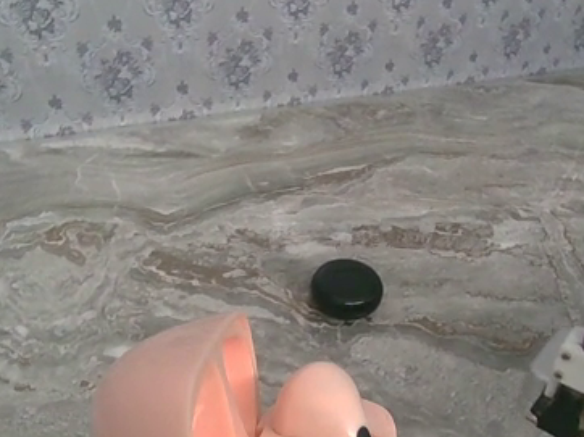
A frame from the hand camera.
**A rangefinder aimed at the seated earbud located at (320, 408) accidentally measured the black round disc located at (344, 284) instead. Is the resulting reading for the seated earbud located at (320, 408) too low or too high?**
too high

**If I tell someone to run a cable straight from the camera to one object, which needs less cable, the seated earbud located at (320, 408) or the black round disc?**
the seated earbud

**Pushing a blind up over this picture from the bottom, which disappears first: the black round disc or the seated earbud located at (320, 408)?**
the seated earbud

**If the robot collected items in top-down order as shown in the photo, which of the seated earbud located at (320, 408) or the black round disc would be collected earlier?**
the black round disc

